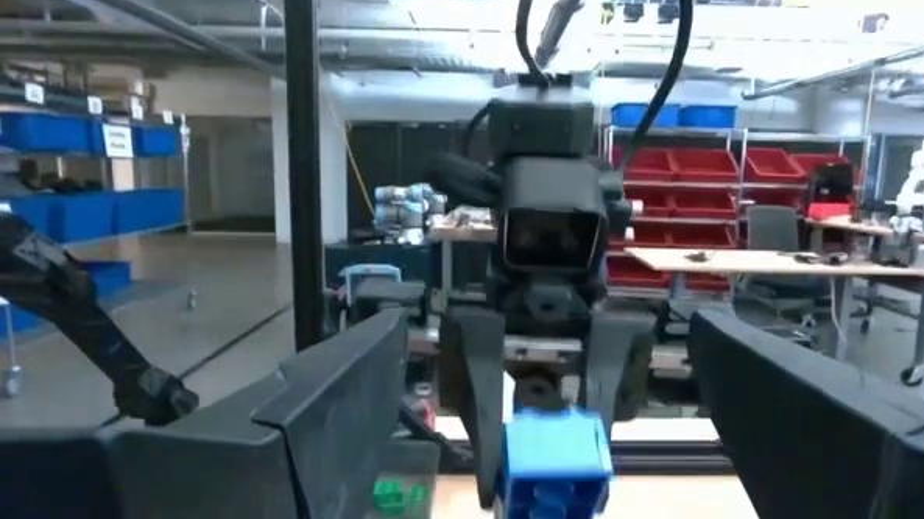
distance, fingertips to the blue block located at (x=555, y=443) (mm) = 63
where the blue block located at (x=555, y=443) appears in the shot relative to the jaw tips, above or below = below
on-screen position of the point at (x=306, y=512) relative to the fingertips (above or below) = below
